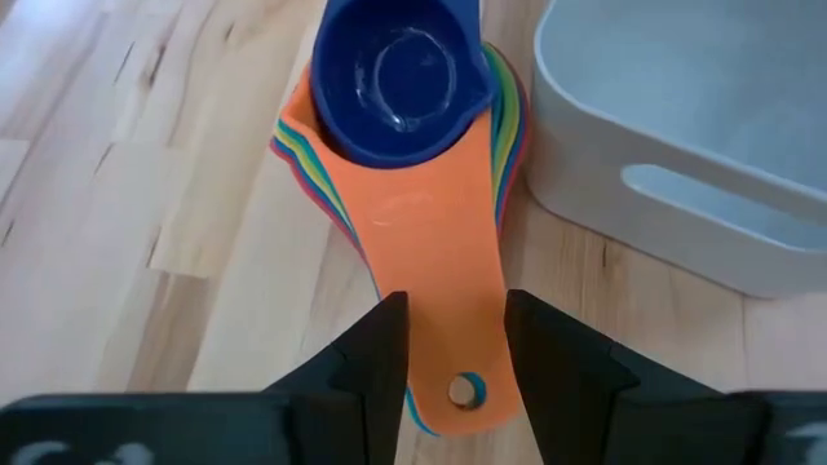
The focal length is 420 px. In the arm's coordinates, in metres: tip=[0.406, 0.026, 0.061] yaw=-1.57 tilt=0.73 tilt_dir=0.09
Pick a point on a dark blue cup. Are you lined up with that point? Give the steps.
Dark blue cup: at (401, 78)
Going straight down, the gripper lands at: (455, 311)
Gap right in the picture ≈ -0.015 m
Gap up in the picture ≈ 0.073 m
Picture right, in the arm's axes = (cos(yaw), sin(yaw)) = (cos(-1.57), sin(-1.57)) = (0.001, -1.000)
Picture up, in the arm's axes = (-sin(yaw), cos(yaw)) = (1.000, 0.001)
Move = gap right × picture right + gap up × picture up = -0.015 × (0.001, -1.000) + 0.073 × (1.000, 0.001) = (0.073, 0.015) m
Target = tip + move = (0.406, 0.026) + (0.073, 0.015) = (0.479, 0.041) m
Distance to move = √(0.073² + 0.015²) = 0.075 m
Lined up (within 0.02 m)? 0.075 ≥ 0.02, so no
